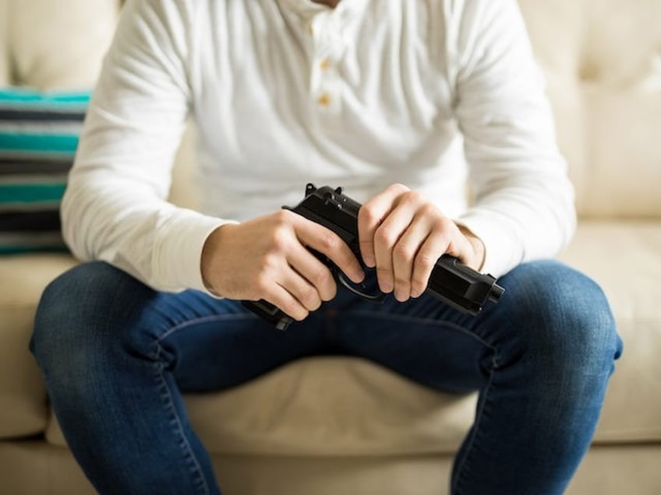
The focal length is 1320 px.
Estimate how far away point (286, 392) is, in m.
1.379
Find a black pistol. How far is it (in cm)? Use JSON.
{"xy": [345, 226], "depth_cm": 120.2}
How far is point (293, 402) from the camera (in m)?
1.383
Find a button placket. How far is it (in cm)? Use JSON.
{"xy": [326, 64], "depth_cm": 137.5}
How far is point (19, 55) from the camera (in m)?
1.722
